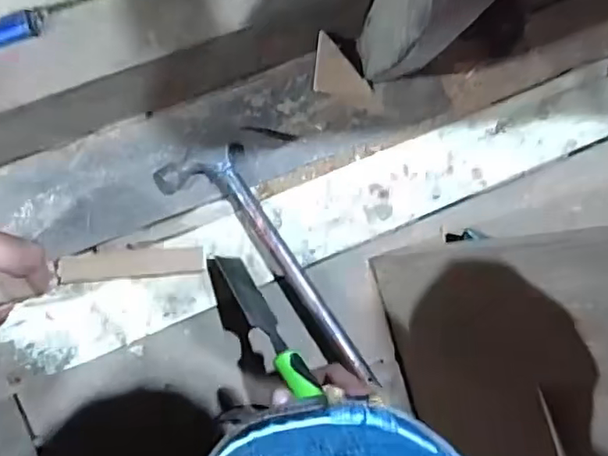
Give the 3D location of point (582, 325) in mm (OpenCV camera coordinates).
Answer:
(200, 70, 416)

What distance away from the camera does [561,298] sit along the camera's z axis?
0.427 metres

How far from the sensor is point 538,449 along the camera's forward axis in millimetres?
495

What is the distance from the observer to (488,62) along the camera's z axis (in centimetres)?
68.2

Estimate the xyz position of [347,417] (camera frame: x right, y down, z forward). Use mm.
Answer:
(17, 75, 229)

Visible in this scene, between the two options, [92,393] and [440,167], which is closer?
[92,393]

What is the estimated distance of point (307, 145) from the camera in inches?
25.56

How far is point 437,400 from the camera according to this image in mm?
612

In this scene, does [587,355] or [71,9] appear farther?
[71,9]

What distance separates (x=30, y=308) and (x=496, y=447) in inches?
19.13

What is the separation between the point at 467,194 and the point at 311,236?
0.627 ft

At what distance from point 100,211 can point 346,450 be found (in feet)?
1.553

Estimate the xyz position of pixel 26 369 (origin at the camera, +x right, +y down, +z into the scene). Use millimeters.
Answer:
(-288, 147, 591)

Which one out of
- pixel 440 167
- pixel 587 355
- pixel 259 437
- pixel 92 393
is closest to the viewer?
pixel 259 437

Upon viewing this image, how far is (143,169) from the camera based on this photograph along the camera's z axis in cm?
61.9

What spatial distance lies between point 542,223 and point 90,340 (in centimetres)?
52.6

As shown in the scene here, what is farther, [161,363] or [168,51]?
[161,363]

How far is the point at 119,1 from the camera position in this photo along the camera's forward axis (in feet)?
1.656

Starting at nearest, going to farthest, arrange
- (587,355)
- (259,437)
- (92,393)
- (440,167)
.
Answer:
(259,437) < (587,355) < (92,393) < (440,167)

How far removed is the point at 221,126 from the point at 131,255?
182 mm

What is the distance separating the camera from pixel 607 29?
0.707 meters

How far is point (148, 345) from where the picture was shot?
615 mm

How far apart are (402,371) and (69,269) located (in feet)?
1.285
